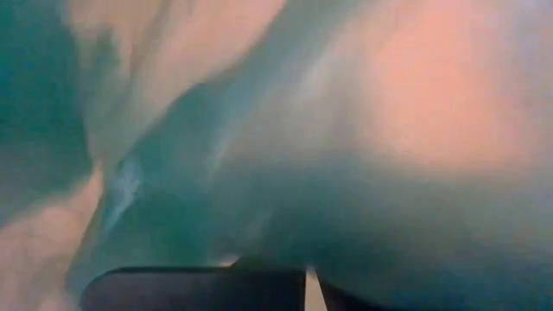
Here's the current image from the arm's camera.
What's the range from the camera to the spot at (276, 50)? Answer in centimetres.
10.6 cm
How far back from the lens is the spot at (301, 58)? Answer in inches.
4.1 in
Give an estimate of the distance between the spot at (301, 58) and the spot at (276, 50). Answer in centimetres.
1.0 cm
